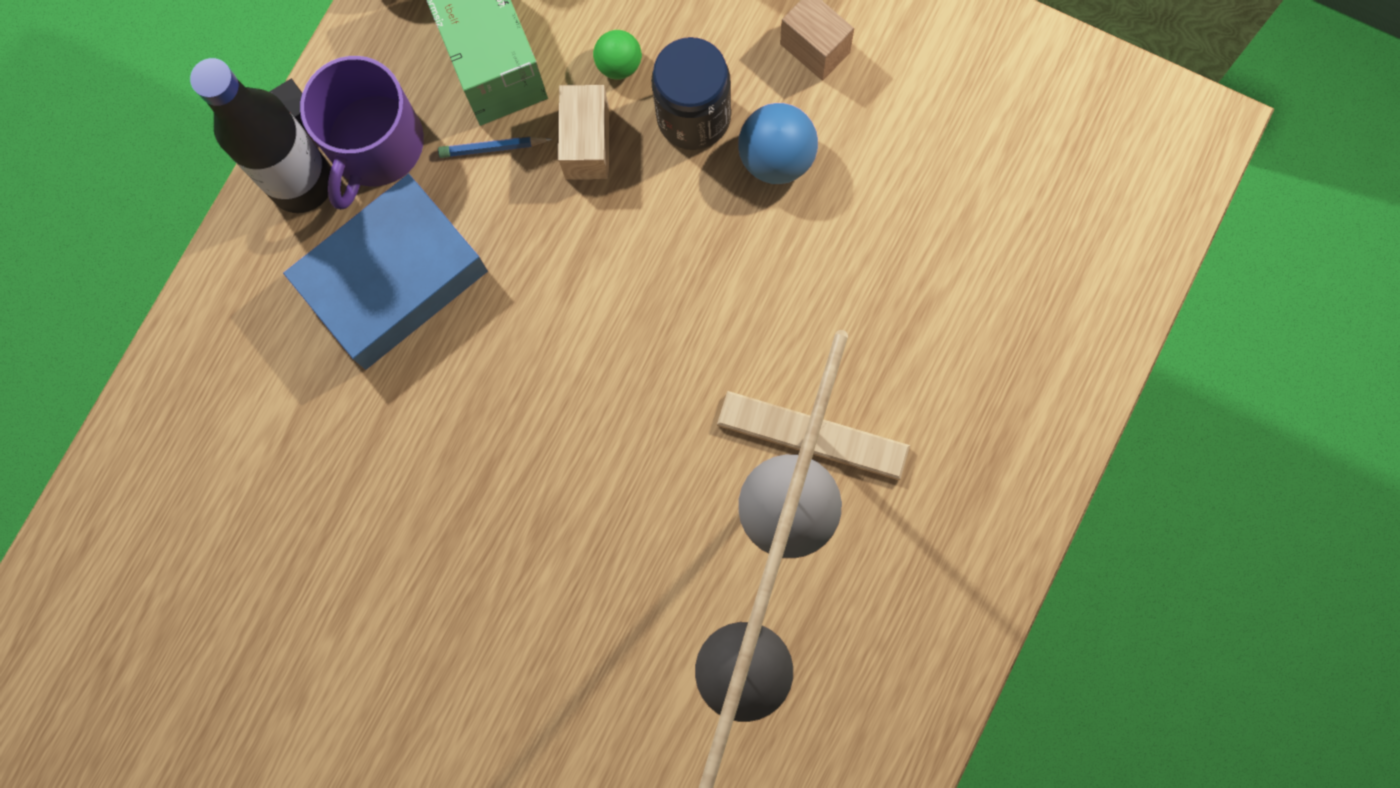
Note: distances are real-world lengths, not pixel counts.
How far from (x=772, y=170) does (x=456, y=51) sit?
0.283m

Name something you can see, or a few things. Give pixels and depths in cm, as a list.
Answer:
- ball (761, 676): 99.3 cm
- bottle (263, 139): 119.0 cm

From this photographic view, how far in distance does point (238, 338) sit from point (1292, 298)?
1.475 metres

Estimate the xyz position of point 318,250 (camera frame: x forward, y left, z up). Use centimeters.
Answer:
(128.2, 32.2, 12.1)

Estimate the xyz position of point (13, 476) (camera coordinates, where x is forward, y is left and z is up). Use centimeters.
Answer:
(212.9, 96.1, -11.5)

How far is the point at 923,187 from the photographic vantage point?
1.327m

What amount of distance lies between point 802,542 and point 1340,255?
4.850 feet

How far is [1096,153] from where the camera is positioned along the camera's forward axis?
1.329m

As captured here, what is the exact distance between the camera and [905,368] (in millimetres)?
1297

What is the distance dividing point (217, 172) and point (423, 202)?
104.2cm

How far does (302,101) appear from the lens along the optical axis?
1.267m

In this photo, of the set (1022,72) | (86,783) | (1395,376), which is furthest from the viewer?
(1395,376)

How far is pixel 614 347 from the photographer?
51.48 inches

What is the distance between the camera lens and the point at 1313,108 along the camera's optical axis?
218.2 cm

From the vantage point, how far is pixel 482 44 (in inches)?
50.22

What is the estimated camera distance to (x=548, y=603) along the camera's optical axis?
4.158ft

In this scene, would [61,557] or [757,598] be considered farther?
[61,557]

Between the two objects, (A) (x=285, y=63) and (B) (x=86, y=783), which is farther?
(A) (x=285, y=63)
